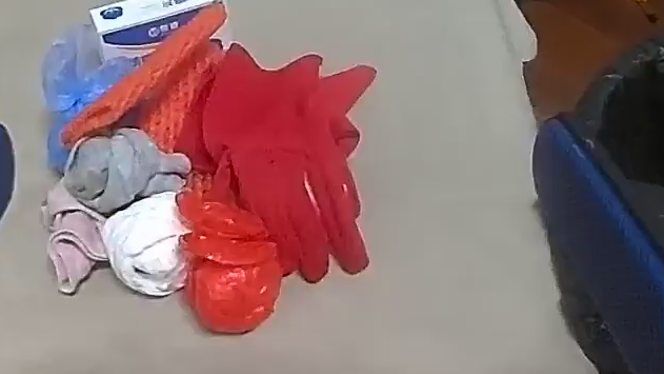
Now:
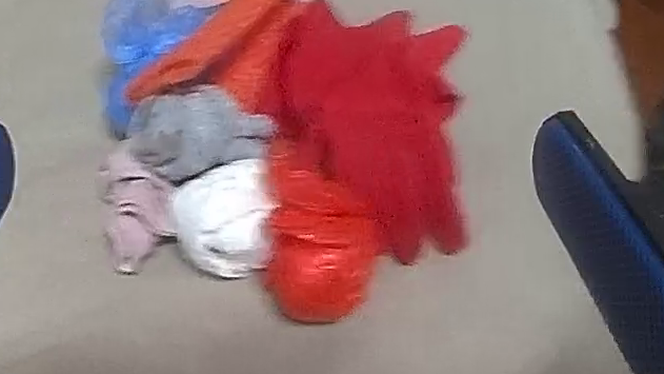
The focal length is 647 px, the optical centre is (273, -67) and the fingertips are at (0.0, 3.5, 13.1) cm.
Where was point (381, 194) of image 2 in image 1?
[286, 220]
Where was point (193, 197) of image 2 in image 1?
[120, 226]
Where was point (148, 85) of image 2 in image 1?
[78, 130]
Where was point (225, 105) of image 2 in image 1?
[145, 146]
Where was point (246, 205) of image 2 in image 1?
[164, 232]
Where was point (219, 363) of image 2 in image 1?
[155, 373]
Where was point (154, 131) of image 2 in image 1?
[83, 169]
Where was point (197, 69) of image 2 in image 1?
[116, 114]
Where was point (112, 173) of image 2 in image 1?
[52, 207]
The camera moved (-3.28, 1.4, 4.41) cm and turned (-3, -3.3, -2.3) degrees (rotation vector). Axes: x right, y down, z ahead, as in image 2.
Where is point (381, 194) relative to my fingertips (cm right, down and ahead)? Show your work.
Match in image 1: (286, 220)
Lens distortion: too large to triangulate
Depth ≈ 28.8 cm
Right of the camera ≈ 5.1 cm
Down from the camera ≈ 12.4 cm
Offset = (right, down, depth) - fingertips = (5.1, 12.4, 28.8) - (0.0, 3.5, 13.1) = (5.1, 8.9, 15.7) cm
Between the fingers? no
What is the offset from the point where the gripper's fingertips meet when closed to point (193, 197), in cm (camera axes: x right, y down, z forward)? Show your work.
Match in image 1: (120, 226)
Lens distortion: too large to triangulate
Depth ≈ 28.7 cm
Right of the camera ≈ -3.8 cm
Down from the camera ≈ 12.5 cm
Offset = (right, down, depth) - fingertips = (-3.8, 12.5, 28.7) - (0.0, 3.5, 13.1) = (-3.8, 9.0, 15.6) cm
Between the fingers? no
